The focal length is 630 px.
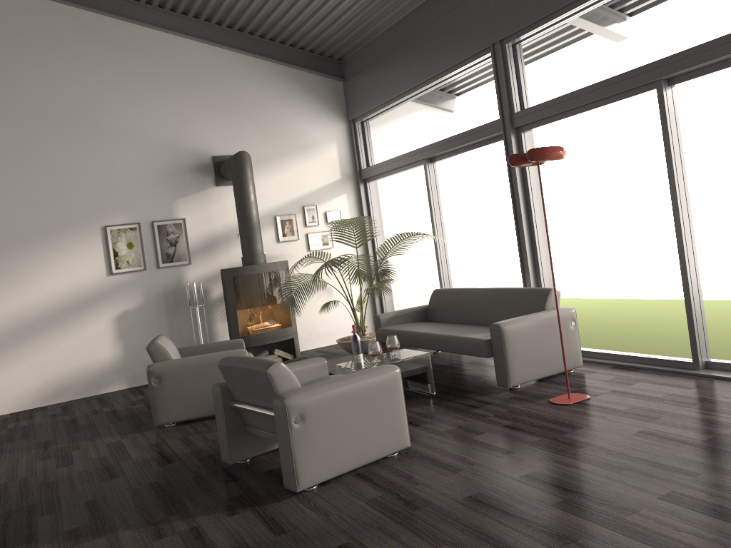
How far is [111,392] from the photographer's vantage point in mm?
7278

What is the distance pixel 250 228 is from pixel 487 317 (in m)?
3.10

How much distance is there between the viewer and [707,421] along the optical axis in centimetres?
369

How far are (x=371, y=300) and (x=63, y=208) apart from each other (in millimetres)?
4130

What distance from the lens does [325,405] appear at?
3485mm

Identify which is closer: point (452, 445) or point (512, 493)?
point (512, 493)

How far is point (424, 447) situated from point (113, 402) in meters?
4.11

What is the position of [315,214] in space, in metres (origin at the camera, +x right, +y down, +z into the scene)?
(-0.68, -0.48, 8.66)

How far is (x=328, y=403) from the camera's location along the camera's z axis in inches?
138

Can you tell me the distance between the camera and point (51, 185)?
7172 millimetres

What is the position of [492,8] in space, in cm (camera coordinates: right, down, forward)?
(123, -233, 610)

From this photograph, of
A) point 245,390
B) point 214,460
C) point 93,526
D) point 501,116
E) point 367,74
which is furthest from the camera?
point 367,74

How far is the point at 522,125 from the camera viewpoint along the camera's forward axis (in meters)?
6.06

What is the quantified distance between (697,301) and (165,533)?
3983 millimetres

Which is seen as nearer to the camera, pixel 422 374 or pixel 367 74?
pixel 422 374

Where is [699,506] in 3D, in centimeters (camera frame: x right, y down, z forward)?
(141, 109, 267)

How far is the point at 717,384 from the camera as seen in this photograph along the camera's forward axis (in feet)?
14.4

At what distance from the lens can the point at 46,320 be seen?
7.07 m

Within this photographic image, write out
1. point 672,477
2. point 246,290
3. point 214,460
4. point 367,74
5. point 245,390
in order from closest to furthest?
1. point 672,477
2. point 245,390
3. point 214,460
4. point 246,290
5. point 367,74

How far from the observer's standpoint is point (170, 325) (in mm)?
7693

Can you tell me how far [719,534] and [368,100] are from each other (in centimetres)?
685

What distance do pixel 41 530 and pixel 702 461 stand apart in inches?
136

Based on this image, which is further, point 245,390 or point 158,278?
point 158,278
